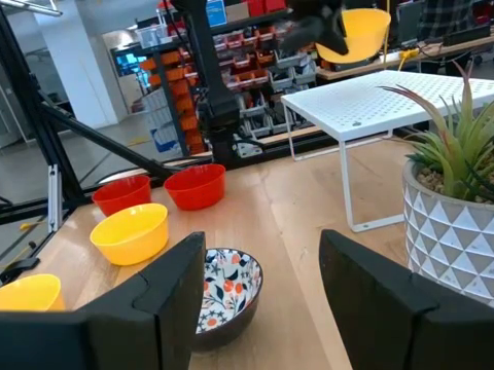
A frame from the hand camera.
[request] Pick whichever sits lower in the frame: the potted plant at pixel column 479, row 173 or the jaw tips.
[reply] the jaw tips
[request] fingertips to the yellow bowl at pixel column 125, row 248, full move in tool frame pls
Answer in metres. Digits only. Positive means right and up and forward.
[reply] [-0.152, -0.183, 0.302]
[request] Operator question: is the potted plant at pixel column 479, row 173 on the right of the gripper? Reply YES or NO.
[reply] YES
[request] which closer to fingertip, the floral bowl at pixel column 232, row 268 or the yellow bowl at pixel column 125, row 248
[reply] floral bowl
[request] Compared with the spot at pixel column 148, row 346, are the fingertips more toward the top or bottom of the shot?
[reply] top
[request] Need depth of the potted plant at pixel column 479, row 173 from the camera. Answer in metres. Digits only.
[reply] 0.221
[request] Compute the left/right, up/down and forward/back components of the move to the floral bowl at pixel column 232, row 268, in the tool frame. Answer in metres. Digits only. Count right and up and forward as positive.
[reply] [-0.007, -0.144, 0.197]
